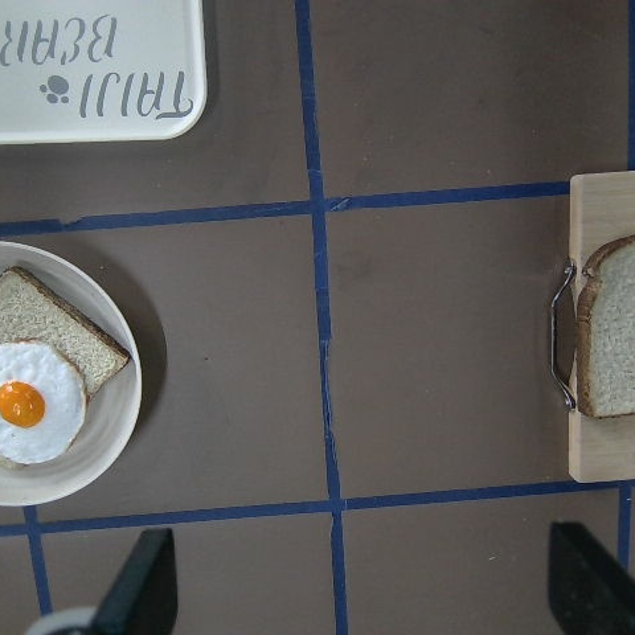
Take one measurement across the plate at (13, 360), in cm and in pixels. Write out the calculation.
Actual size ~ 19.7 cm
Endpoints: (13, 244), (13, 504)
Apparent size = 504 - 244 = 260 px
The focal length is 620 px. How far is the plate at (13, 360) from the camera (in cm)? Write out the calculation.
Depth = focal length * actual size / apparent size = 620 * 19.7 / 260 = 47.0 cm
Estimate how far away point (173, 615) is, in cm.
14.5
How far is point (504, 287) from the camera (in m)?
0.47
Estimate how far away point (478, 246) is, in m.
0.46
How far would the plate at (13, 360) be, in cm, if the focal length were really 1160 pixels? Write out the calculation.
Depth = focal length * actual size / apparent size = 1160 * 19.7 / 260 = 87.9 cm
